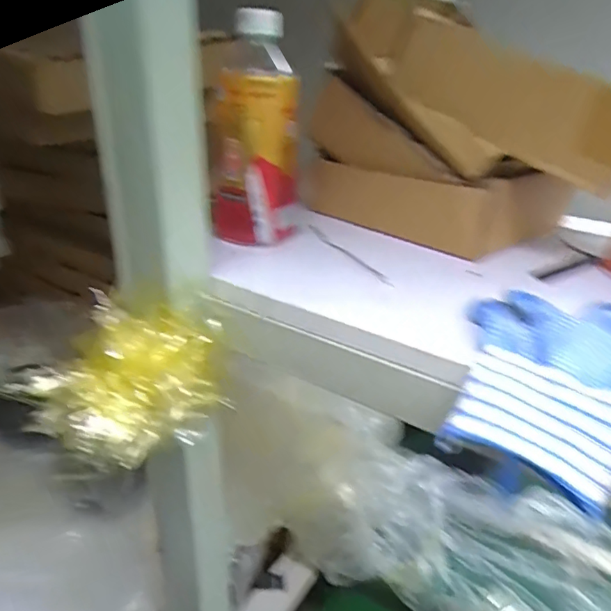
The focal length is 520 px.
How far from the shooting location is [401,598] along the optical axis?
711 mm

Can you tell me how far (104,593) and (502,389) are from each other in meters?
0.577

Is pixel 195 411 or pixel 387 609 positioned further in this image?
pixel 387 609

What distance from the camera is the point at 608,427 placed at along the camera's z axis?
25.9 centimetres

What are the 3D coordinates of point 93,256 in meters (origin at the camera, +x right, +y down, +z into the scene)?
(-0.431, -0.100, 1.064)

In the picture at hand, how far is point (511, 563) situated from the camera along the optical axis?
2.514ft

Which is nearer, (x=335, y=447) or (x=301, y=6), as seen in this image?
(x=301, y=6)

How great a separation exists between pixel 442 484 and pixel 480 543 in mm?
97

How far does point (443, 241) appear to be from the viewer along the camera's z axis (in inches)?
19.19

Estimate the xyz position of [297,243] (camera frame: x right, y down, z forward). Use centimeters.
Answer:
(-0.7, -5.6, 48.0)

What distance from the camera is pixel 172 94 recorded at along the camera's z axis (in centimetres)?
33.2

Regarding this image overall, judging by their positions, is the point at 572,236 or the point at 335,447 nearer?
the point at 572,236

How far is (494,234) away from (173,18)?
310 mm

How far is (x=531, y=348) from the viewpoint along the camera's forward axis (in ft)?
0.992

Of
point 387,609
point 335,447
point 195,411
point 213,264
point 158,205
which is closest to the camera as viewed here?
point 158,205

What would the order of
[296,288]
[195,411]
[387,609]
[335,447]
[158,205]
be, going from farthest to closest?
[335,447]
[387,609]
[296,288]
[195,411]
[158,205]

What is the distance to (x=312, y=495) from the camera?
76.8 centimetres

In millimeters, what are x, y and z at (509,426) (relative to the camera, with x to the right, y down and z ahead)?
(106, 63, 272)

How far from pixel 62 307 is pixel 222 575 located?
64.8cm

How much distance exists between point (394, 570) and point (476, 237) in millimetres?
518

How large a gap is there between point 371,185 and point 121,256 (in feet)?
0.846

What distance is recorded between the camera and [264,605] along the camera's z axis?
766 millimetres

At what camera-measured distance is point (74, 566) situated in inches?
26.03
